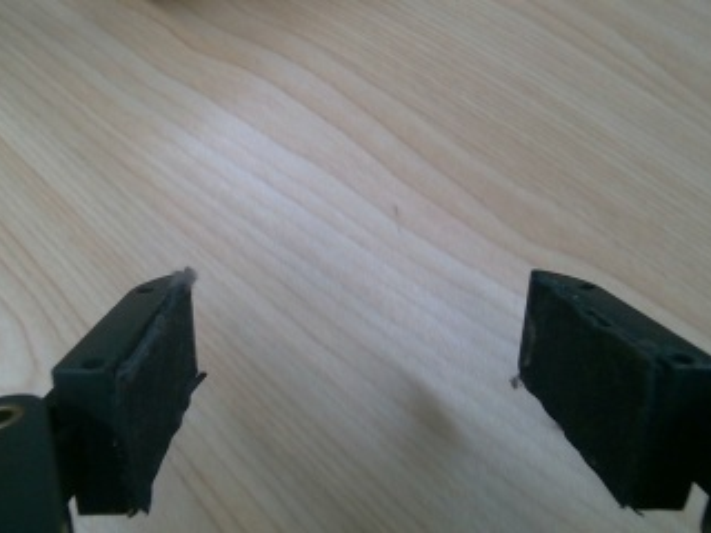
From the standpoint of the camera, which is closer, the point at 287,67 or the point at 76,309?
the point at 76,309

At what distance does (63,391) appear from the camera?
59 mm

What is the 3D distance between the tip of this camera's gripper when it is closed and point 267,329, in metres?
0.032

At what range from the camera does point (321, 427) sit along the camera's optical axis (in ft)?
0.401

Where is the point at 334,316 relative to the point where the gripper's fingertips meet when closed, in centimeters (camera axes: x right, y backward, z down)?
(-0.6, -2.3, 0.8)

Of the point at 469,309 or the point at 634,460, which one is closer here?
the point at 634,460

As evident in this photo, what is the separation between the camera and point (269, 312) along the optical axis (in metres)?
0.133

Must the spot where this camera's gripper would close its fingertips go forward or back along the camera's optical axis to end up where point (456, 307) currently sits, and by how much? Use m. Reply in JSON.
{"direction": "forward", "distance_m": 0.030}

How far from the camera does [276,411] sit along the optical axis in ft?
0.400

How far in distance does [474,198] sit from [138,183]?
107 mm

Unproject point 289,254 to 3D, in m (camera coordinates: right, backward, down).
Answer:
(-0.020, -0.142, -0.004)

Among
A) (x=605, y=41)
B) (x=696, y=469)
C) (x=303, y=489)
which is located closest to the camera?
(x=696, y=469)

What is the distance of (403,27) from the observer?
0.194 metres

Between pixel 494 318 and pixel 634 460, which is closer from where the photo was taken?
pixel 634 460

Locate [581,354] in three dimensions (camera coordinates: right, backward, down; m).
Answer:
(0.036, -0.080, 0.014)

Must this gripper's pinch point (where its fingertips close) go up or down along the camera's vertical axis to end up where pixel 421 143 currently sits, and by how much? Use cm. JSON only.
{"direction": "up", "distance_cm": 4.9}

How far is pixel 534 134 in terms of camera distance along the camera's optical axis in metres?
0.178

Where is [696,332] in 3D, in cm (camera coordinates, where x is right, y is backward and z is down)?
(10.1, -15.2, 2.0)

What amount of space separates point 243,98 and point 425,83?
0.222ft

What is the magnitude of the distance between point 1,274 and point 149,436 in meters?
0.092

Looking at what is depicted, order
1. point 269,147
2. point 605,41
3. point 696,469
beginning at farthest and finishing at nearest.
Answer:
point 605,41, point 269,147, point 696,469

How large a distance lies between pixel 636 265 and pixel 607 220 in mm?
17

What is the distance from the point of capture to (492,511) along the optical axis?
0.394ft

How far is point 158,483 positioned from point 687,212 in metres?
0.184

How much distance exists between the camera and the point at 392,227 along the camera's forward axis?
15.2 centimetres

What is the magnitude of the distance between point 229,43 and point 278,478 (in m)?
0.151

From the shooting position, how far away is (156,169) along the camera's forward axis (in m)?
0.148
